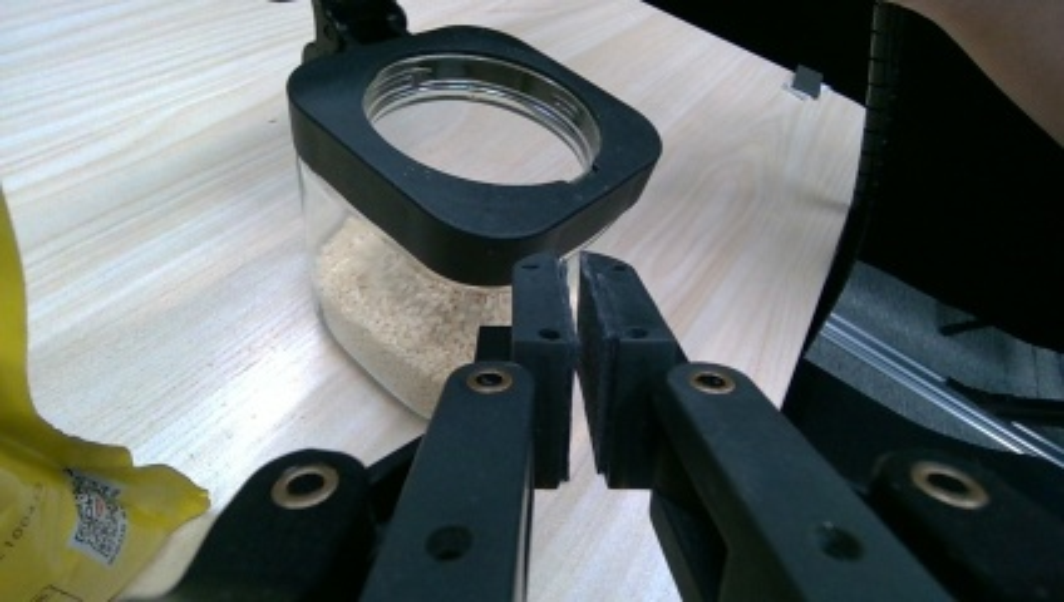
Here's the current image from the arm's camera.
Prompt: How wide does the jar measure? In meters, please.
Response: Around 0.096 metres.

Prompt: How far away from the viewer does the jar sit? In meters, please.
Response: Around 0.106 metres.

